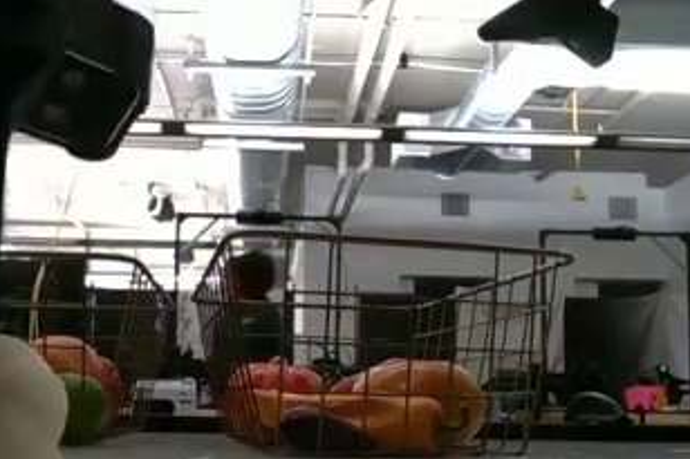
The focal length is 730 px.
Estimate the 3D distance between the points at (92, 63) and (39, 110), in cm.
3.3
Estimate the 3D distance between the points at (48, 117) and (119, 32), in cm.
4.0
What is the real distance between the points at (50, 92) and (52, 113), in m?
0.01
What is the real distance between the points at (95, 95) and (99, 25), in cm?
2.2
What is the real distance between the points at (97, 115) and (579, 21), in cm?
36.9
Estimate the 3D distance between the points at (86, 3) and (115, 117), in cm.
3.7
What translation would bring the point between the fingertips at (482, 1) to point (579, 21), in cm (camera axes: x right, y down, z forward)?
6.9, 0.5, 1.8
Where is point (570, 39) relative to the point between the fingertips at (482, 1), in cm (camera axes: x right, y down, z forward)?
6.8, 1.2, 3.1
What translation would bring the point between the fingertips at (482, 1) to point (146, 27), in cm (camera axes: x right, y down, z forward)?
-17.4, 10.5, -21.2
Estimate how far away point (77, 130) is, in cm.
26.2
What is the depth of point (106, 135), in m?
0.26
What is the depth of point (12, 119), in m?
0.18
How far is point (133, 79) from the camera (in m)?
0.24
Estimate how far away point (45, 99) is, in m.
0.25
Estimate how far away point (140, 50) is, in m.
0.24
